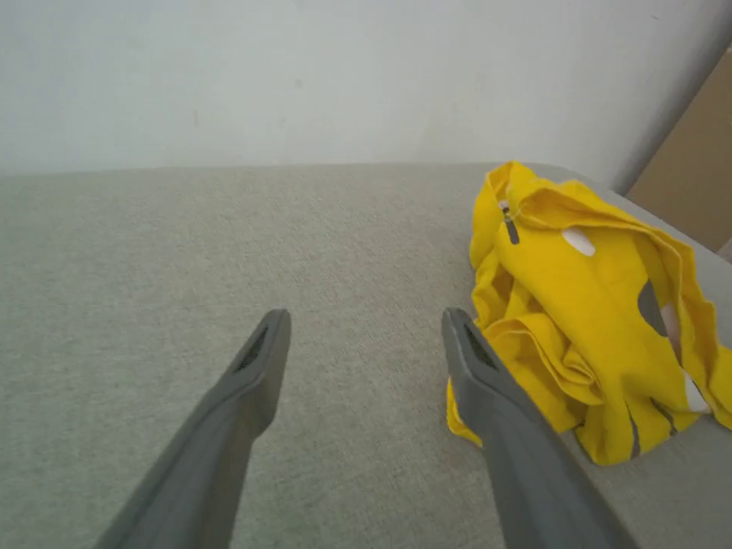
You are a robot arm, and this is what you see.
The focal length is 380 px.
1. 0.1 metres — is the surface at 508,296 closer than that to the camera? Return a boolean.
false
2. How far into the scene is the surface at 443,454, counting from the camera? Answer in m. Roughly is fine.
0.17 metres or so.
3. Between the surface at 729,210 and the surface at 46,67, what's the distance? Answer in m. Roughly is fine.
I get 1.18 metres.
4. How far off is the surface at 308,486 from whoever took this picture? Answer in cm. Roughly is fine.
Its depth is about 15 centimetres.
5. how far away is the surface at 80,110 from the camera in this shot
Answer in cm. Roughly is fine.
39 centimetres or so.
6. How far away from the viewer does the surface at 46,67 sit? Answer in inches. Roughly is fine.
Roughly 14 inches.
